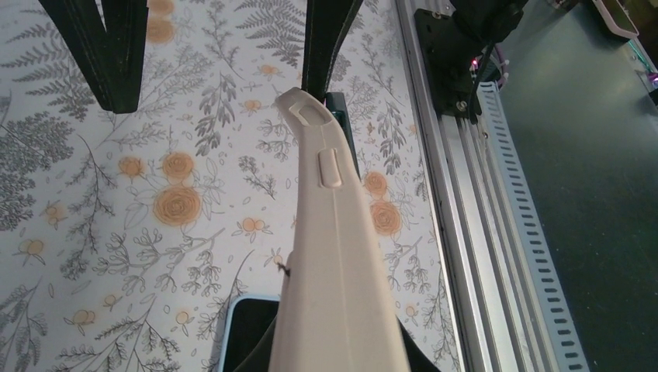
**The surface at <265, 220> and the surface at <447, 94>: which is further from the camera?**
surface at <447, 94>

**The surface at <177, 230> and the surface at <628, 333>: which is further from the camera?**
surface at <628, 333>

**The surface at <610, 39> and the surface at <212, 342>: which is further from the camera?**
surface at <610, 39>

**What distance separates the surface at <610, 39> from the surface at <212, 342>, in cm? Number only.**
89.4

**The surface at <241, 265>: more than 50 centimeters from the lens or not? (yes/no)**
no

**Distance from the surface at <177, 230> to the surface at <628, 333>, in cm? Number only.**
50.1

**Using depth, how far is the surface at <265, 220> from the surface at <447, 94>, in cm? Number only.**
30.4

